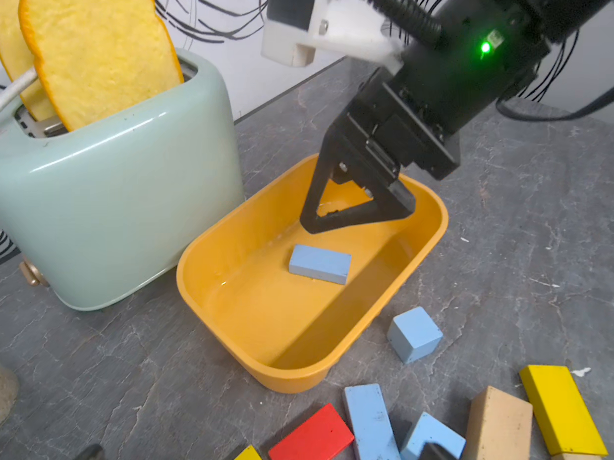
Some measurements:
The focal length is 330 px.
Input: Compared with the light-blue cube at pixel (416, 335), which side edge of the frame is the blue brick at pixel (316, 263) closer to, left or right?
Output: left
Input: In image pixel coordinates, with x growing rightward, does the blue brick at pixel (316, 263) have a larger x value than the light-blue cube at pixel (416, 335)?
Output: no
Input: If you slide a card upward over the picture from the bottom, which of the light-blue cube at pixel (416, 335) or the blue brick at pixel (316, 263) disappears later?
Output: the blue brick
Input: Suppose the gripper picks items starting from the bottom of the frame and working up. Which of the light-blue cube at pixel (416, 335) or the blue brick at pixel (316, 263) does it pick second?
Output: the blue brick
